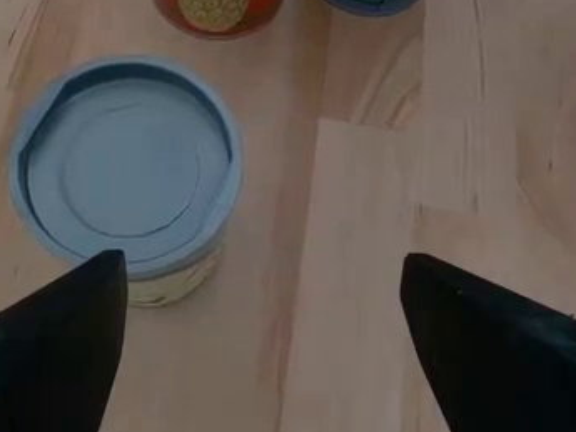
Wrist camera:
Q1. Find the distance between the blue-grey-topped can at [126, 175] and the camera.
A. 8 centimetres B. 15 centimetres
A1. B

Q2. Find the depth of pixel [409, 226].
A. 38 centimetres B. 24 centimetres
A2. B

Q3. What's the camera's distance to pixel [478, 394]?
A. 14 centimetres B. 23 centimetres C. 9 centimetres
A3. C

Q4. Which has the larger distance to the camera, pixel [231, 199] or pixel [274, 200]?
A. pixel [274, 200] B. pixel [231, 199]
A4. A

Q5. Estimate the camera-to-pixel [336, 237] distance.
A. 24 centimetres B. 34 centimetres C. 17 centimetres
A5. A

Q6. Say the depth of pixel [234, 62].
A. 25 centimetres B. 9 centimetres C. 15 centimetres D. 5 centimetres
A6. A

